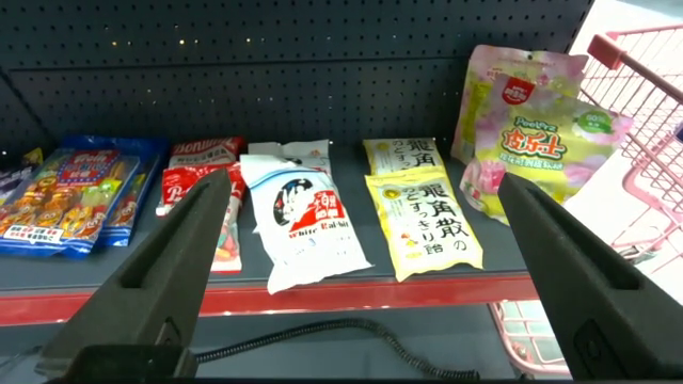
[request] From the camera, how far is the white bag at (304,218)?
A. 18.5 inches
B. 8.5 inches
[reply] A
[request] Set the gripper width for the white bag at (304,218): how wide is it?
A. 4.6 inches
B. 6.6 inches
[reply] A
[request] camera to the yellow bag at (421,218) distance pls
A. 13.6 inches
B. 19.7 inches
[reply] B
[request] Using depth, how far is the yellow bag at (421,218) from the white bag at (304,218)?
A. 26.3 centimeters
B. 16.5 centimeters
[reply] B
